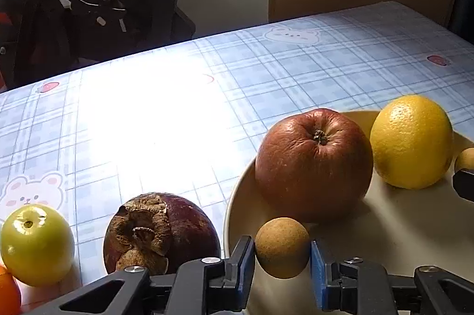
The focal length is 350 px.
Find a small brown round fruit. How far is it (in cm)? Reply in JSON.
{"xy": [281, 246], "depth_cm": 14.3}
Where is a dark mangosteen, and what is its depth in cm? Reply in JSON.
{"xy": [162, 234], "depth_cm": 13.5}
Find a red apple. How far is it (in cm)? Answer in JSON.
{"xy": [313, 164], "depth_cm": 16.7}
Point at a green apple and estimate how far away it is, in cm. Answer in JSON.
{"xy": [37, 246], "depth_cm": 14.5}
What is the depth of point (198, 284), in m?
0.09
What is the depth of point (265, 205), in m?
0.20
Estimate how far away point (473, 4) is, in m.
0.49
